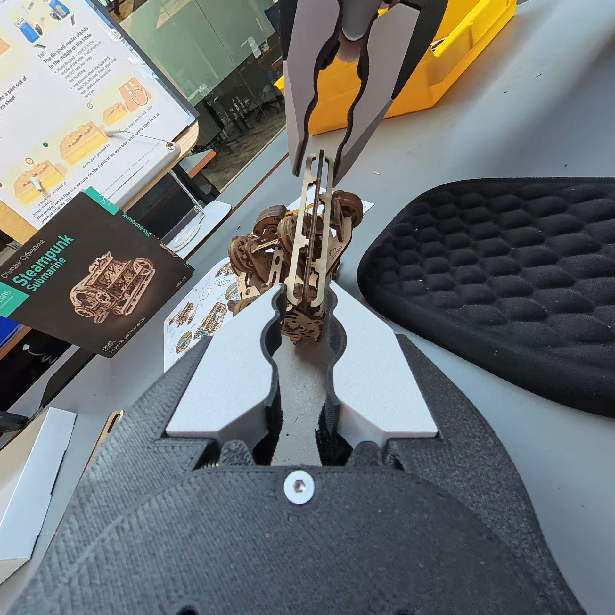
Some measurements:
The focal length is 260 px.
What's the z-distance of the yellow bin seen at x=449, y=73 from the camera? -> Estimated at 307 mm.
What's the z-distance of the surface at x=47, y=518 from the camera? -> Estimated at 267 mm.
What's the z-distance of the printed instruction sheet seen at x=199, y=319 from the camera? -> Estimated at 322 mm.
What's the z-distance of the grey table seen at x=519, y=139 from the camera? -> Estimated at 215 mm.
What's the z-distance of the black model box seen at x=90, y=276 from the camera? -> Estimated at 357 mm.
What's the z-distance of the instruction board seen at x=66, y=100 from the camera? -> Estimated at 375 mm.
